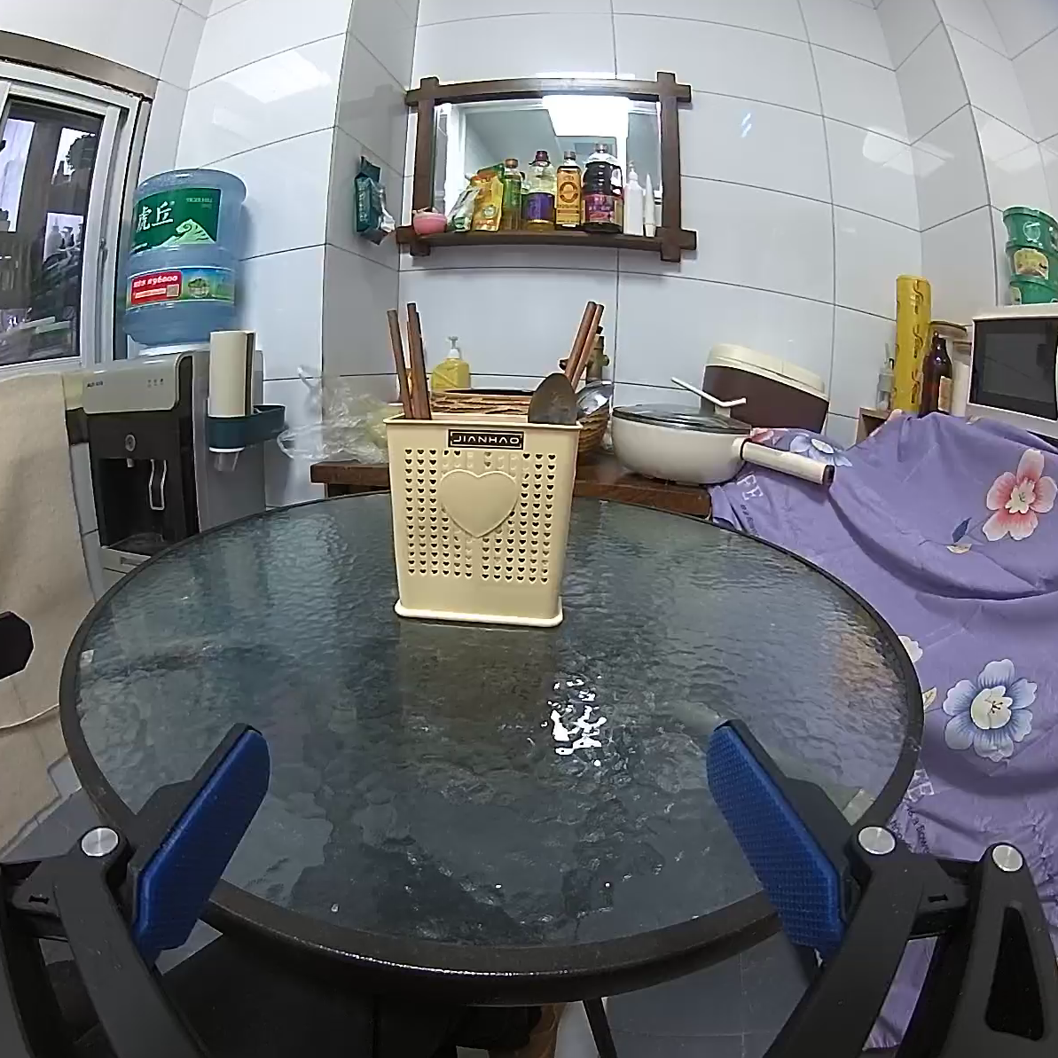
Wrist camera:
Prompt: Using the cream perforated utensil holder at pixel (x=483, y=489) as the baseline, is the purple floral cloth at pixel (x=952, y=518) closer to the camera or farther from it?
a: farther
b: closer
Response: a

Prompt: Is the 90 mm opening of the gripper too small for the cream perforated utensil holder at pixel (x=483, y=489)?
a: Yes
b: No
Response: a

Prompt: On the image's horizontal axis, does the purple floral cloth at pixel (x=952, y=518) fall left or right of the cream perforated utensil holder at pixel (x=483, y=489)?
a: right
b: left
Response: a

